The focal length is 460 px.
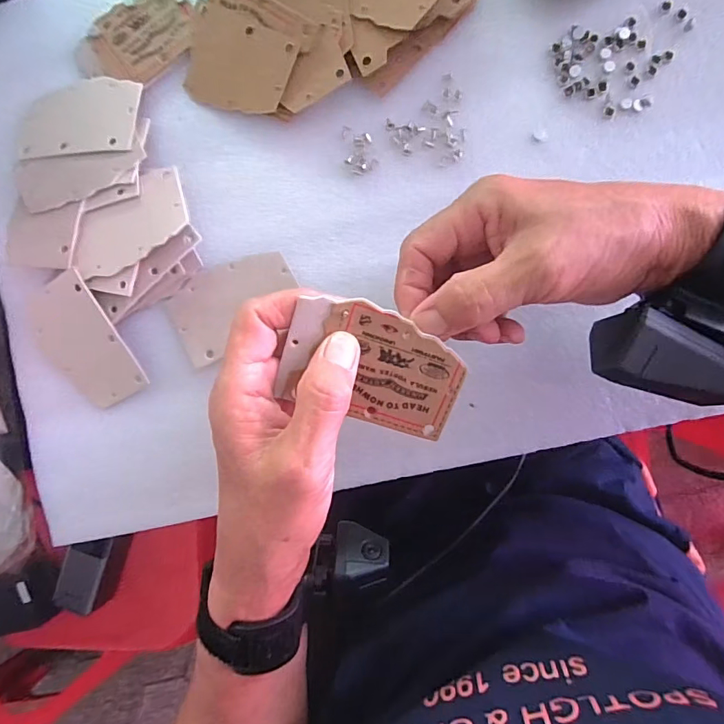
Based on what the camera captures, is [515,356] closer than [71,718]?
Yes

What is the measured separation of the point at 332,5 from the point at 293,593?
0.332 m

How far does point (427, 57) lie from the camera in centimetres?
28.4

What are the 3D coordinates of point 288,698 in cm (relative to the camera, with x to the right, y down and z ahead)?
(-4.3, 19.6, 26.5)

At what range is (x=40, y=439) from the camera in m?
0.309

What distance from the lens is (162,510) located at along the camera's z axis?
0.314 m

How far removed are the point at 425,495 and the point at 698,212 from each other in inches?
11.98

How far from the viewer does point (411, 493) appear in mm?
416

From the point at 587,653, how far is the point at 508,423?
0.125m

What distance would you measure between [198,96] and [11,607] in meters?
0.639

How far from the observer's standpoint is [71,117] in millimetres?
300

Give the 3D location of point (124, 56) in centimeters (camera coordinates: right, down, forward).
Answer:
(-15.7, -20.2, 30.2)

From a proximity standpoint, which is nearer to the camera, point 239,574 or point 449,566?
point 239,574

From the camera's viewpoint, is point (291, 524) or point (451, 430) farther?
point (451, 430)

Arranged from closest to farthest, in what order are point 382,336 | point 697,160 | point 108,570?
point 382,336 → point 697,160 → point 108,570

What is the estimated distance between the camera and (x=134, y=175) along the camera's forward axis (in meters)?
0.287

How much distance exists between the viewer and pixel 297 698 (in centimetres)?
27.1

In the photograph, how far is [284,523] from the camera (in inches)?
7.44

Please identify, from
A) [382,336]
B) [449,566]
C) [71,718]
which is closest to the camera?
[382,336]

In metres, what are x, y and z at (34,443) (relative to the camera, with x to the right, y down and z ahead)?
(-0.223, 0.055, 0.309)

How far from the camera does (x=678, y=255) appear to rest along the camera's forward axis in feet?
0.621

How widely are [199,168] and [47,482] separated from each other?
23.6 centimetres

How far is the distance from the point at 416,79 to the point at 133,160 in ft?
0.607
